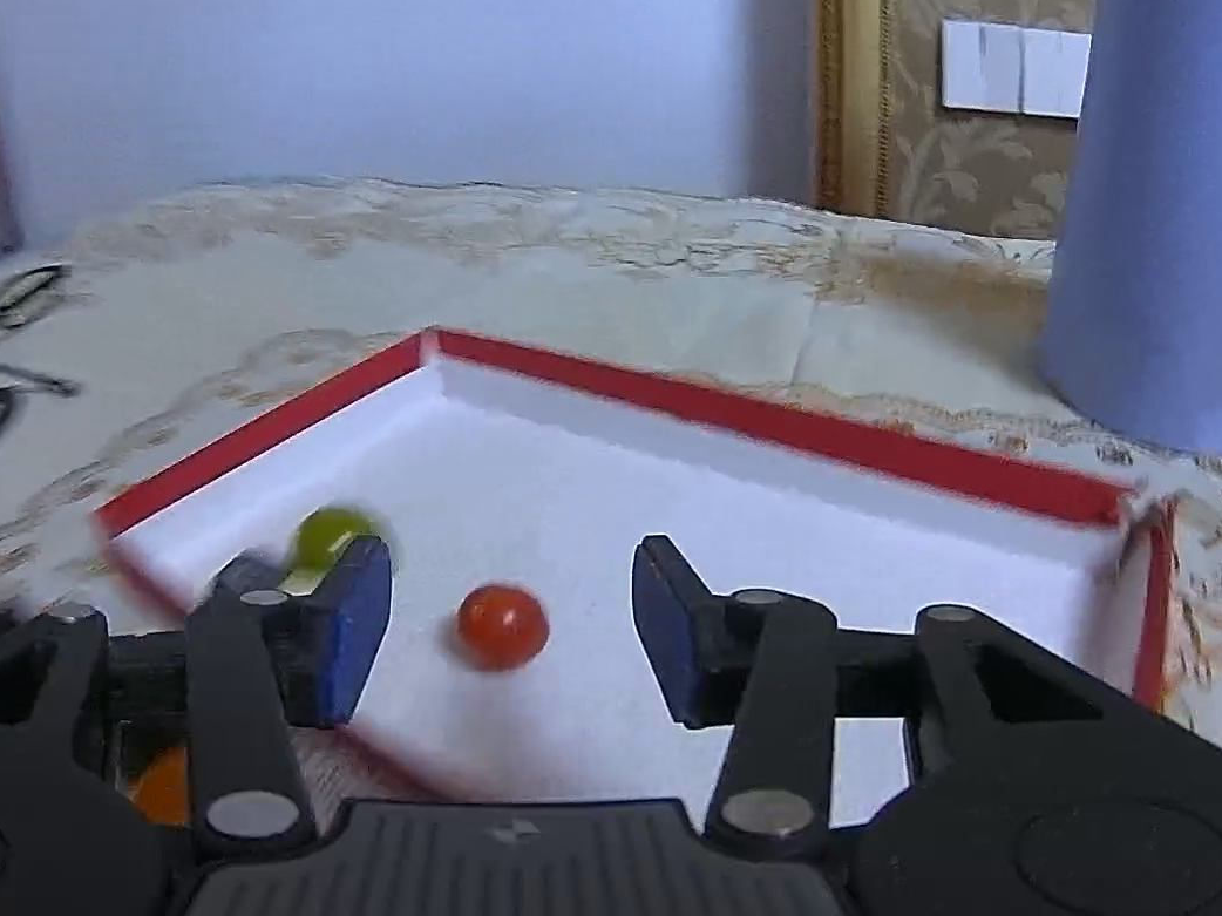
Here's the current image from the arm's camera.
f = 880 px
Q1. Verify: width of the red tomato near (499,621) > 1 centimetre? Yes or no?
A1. Yes.

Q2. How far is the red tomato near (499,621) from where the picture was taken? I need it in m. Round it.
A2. 0.24 metres.

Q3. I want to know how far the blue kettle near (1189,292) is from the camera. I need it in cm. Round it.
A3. 29 centimetres.

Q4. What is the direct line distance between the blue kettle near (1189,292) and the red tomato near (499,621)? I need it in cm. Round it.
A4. 31 centimetres.

